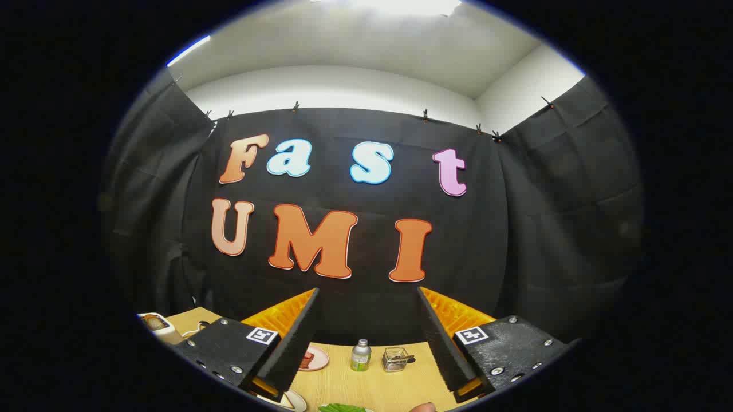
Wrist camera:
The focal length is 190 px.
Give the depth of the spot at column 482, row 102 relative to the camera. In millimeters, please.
Close to 1543 millimeters.
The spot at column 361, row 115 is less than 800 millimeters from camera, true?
no
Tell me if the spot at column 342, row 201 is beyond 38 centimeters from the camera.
yes
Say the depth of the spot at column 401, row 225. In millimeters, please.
That's 788 millimeters.
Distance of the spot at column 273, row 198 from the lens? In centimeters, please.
79.2 centimeters or so.
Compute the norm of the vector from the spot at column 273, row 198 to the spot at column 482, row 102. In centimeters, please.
My estimate is 239.3 centimeters.
